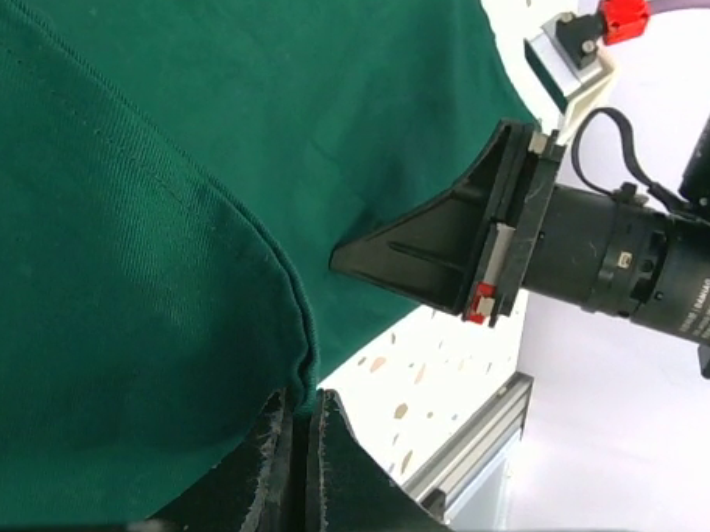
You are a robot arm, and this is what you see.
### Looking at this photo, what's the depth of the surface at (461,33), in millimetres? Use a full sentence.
The surface at (461,33) is at a depth of 369 millimetres.

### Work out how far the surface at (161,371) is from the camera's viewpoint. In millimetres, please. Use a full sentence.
The camera sees the surface at (161,371) at a depth of 191 millimetres.

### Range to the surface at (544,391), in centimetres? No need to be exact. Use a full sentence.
The surface at (544,391) is at a depth of 71 centimetres.

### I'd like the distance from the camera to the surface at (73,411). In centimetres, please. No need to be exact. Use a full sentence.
Seen from the camera, the surface at (73,411) lies at a depth of 19 centimetres.

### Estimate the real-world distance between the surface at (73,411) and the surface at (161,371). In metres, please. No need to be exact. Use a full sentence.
Measured in 3D, the distance from the surface at (73,411) to the surface at (161,371) is 0.03 metres.

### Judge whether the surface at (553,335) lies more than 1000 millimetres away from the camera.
Nope

